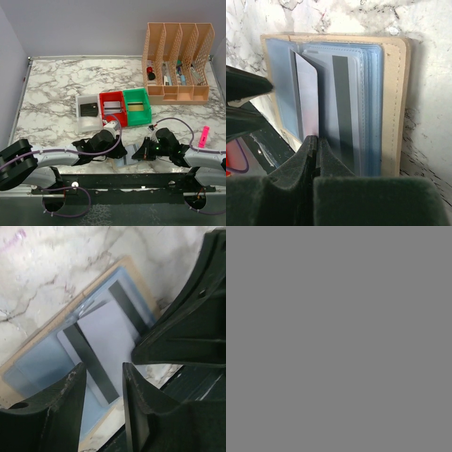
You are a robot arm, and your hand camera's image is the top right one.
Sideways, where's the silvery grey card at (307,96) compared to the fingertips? 0.3 inches to the left, roughly.
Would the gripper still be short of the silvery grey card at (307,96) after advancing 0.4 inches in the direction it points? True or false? True.
